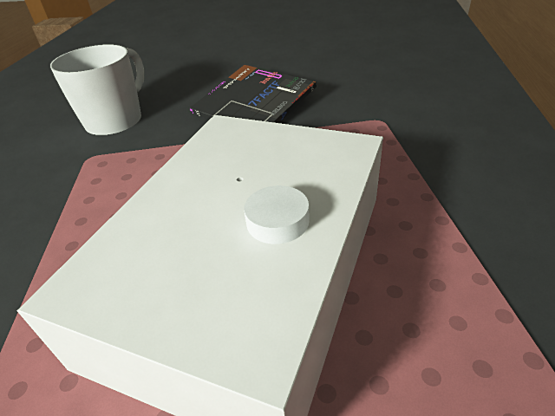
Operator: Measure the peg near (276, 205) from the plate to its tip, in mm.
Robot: ~13 mm
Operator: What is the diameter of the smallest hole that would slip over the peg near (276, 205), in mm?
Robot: ~38 mm
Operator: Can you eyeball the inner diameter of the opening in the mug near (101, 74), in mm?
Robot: ~81 mm
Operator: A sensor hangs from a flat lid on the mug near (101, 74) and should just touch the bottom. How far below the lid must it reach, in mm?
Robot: ~73 mm
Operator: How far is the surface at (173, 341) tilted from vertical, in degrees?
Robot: ~90°
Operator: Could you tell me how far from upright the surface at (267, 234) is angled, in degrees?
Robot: ~0°
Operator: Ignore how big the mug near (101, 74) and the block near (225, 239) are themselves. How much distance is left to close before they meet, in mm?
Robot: ~161 mm
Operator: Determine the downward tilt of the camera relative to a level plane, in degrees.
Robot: ~41°
